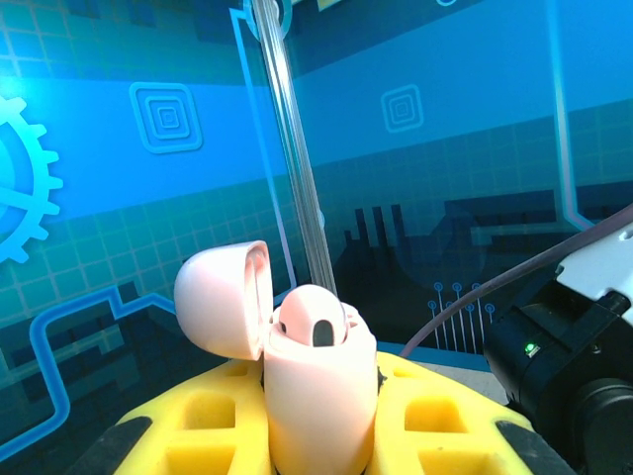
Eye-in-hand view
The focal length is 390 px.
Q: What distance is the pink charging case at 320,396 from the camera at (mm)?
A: 59 mm from the camera.
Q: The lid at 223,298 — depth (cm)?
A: 6 cm or so.
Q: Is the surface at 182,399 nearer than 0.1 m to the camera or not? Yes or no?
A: Yes.
